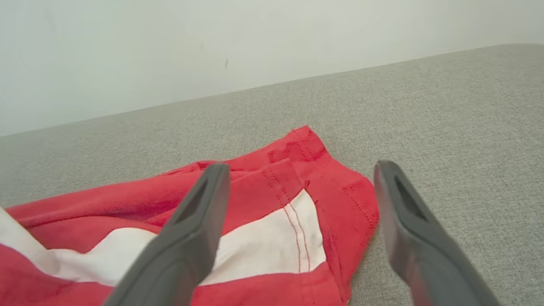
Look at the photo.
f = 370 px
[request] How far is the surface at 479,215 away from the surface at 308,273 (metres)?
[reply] 0.121 m
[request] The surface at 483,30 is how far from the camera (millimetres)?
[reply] 600 mm
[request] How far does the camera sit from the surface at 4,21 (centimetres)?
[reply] 67.5 cm
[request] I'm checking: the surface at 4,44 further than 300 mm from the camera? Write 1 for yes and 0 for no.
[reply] 1
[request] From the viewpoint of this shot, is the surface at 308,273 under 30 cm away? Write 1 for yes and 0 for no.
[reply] 1
